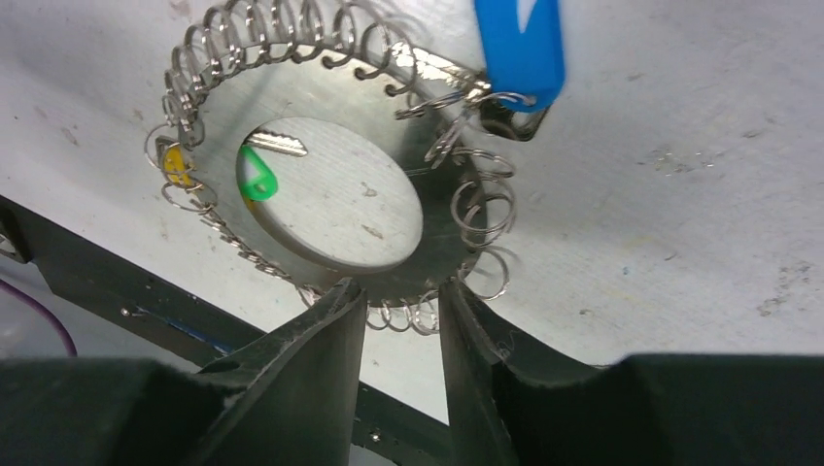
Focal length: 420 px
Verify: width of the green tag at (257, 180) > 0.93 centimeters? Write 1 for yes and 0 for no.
1

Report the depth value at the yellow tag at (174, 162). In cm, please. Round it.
around 20 centimeters

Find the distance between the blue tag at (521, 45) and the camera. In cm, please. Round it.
around 12 centimeters

